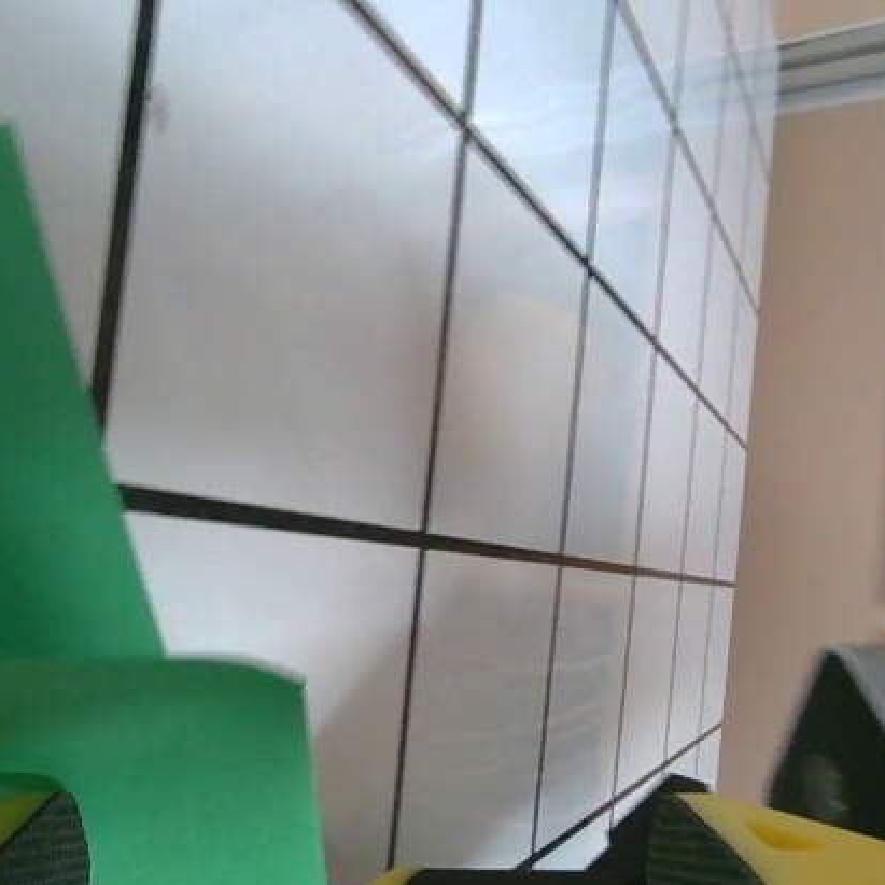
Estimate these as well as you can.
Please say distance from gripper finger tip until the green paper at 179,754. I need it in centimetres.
2.3 cm
